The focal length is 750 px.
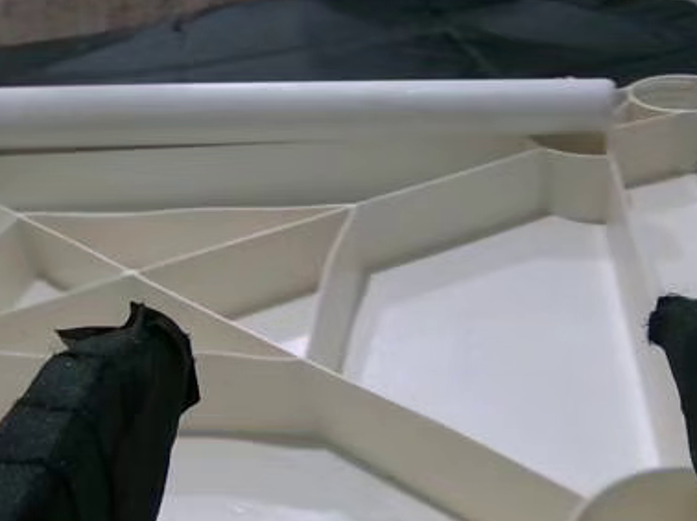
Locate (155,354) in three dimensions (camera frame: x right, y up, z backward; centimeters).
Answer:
(-2.4, -1.2, -9.3)

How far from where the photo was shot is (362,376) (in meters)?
0.243

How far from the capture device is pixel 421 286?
0.916 feet

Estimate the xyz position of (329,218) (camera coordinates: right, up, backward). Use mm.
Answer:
(-8, 17, -300)

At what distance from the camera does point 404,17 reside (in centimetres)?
65.5

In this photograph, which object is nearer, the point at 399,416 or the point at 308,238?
the point at 399,416

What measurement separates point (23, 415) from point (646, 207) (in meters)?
0.285

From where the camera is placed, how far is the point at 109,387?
3.09 inches

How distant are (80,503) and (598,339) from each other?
206mm

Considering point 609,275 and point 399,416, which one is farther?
point 609,275

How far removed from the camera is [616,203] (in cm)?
29.1

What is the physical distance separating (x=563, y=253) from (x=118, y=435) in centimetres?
23.5

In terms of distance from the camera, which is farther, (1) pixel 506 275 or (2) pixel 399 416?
(1) pixel 506 275

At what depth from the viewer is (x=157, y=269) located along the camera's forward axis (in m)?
0.278

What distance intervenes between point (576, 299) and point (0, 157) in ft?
0.963

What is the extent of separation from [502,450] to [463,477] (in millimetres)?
26

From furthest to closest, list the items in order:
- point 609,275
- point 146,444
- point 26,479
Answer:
1. point 609,275
2. point 146,444
3. point 26,479

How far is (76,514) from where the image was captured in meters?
0.069

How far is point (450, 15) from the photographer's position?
64.3cm

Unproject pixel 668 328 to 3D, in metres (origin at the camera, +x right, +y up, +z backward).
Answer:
(0.044, -0.009, -0.100)

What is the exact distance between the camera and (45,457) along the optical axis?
6.6 centimetres

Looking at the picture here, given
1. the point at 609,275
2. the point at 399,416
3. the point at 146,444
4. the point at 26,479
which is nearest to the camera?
the point at 26,479

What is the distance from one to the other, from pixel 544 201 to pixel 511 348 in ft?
0.298
